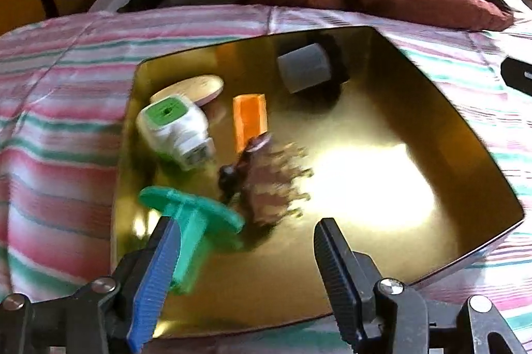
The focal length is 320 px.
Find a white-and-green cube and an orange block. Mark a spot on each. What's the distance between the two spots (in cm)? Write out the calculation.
White-and-green cube: pixel (173, 129), depth ≈ 25.0 cm
Orange block: pixel (251, 114), depth ≈ 28.3 cm
Offset in the image plane ≈ 6.4 cm
Depth offset = 28.3 - 25.0 = 3.3 cm
Straight-line distance = √(offset in the image plane² + depth offset²) = √(6.4² + 3.3²) = 7.2 cm
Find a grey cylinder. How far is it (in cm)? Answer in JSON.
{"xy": [304, 66], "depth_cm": 31.4}
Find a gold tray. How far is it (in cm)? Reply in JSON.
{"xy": [429, 109], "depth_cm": 27.1}
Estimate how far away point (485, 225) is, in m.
0.20
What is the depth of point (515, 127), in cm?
29.2
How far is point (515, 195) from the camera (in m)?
0.17
